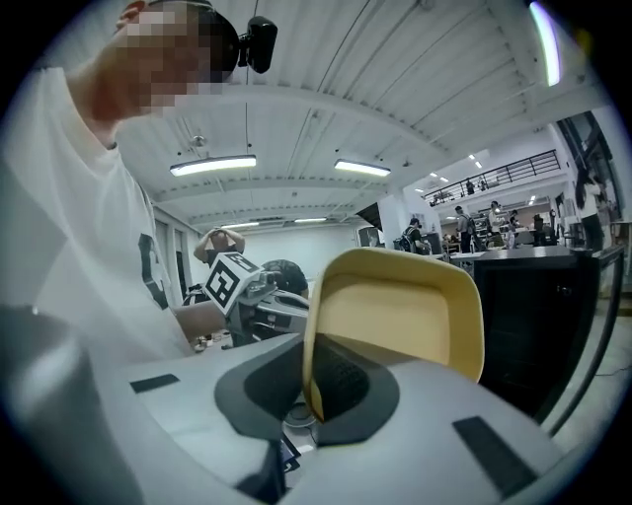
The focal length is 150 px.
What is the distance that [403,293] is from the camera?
0.139m

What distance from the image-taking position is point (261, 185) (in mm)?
2702

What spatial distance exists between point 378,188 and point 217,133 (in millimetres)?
3736

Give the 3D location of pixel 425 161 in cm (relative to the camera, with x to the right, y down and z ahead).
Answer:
(239.1, -210.1, 242.6)

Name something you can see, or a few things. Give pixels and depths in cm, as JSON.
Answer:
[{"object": "container", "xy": [395, 317], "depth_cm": 13.3}]

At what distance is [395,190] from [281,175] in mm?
2927

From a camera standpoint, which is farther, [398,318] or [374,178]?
[374,178]

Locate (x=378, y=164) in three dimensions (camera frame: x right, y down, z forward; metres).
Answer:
(1.343, -1.959, 2.639)

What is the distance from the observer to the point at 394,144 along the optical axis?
2007 mm

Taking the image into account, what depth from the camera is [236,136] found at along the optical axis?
1490mm

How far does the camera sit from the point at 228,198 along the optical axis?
9.815 feet

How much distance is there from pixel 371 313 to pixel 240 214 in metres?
4.446

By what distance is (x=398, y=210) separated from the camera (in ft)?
11.701

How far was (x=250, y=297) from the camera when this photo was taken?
194mm

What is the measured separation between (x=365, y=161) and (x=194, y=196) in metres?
3.429

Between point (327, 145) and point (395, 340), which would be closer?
point (395, 340)

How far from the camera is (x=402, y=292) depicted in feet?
0.457

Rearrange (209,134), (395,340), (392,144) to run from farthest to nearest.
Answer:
(392,144), (209,134), (395,340)
